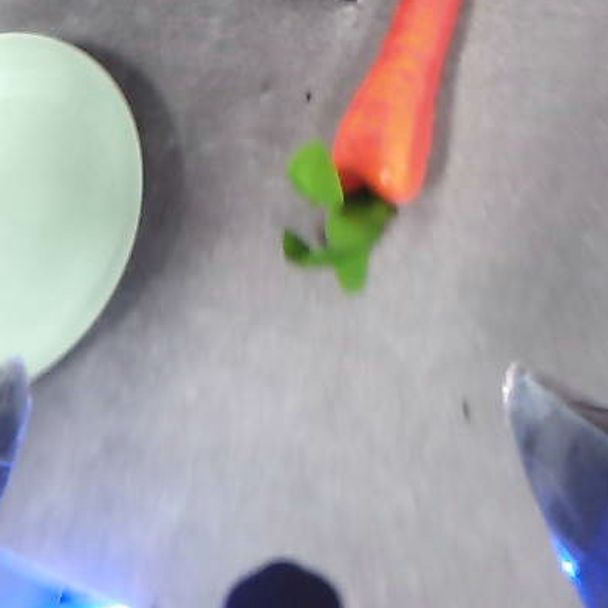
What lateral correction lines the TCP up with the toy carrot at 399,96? Roughly 2.2in to the right for the toy carrot at 399,96.
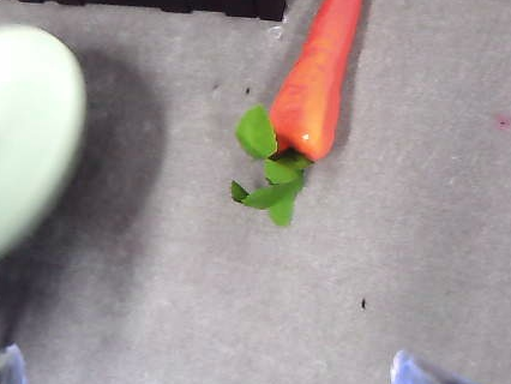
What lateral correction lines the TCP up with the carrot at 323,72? Roughly 2.6in to the right for the carrot at 323,72.
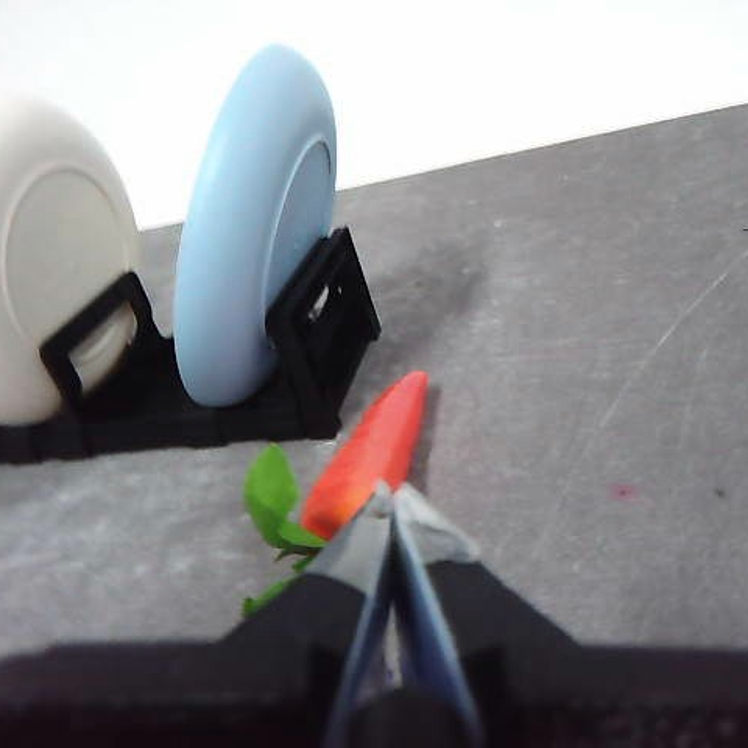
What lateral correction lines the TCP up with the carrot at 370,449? Roughly 0.4in to the left for the carrot at 370,449.
